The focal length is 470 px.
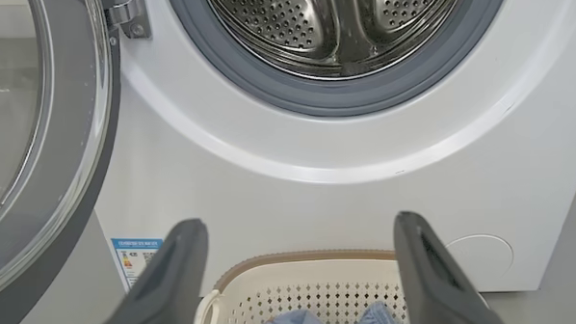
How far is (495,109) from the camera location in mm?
489

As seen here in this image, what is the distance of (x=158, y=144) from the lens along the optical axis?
51.6 centimetres

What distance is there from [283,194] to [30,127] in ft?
0.929

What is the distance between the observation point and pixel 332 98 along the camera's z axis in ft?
1.649

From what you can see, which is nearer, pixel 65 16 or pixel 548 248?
pixel 65 16

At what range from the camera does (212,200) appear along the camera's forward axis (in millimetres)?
558

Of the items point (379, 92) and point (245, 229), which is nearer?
point (379, 92)

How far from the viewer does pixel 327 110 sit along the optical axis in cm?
51.0

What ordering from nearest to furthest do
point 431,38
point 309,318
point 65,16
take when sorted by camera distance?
point 65,16 < point 431,38 < point 309,318

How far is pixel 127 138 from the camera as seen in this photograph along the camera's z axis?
1.677 feet

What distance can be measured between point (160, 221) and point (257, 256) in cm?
12.5

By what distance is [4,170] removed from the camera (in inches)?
12.96

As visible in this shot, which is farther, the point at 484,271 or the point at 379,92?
the point at 484,271

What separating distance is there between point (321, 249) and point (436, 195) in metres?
0.157

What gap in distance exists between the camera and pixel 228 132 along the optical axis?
525mm

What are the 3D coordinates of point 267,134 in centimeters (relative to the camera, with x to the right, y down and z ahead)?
(-2.2, -2.9, 52.6)

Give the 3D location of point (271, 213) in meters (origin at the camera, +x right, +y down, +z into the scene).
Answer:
(-0.019, 0.062, 0.569)

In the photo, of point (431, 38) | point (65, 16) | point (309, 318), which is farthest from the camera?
point (309, 318)

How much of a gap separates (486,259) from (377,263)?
0.511ft

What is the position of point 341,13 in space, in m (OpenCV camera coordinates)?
(0.089, -0.244, 0.774)

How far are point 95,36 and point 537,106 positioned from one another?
16.36 inches

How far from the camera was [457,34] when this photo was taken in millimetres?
452

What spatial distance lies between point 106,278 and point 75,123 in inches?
17.72
